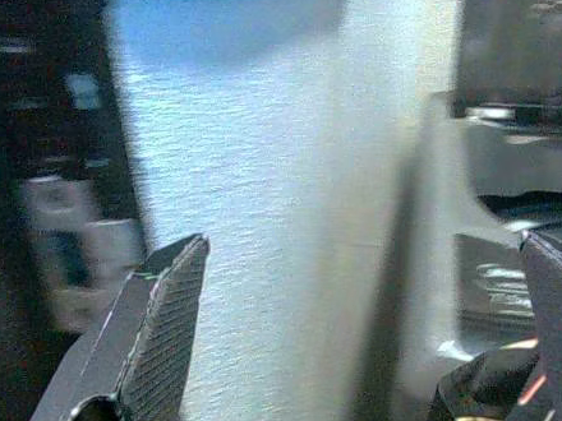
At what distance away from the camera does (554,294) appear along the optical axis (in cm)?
9.4

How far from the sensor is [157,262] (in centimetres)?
9.5

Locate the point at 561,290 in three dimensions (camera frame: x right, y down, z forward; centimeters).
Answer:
(5.0, 1.4, 9.2)

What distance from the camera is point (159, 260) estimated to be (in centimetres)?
9.6

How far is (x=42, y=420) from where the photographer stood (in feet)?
0.22

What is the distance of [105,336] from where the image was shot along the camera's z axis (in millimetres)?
77

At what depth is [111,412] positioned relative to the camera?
0.232 feet

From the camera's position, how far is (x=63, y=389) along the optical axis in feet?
0.23

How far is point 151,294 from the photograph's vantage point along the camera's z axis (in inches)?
3.34

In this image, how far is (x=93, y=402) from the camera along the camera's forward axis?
6.9 cm
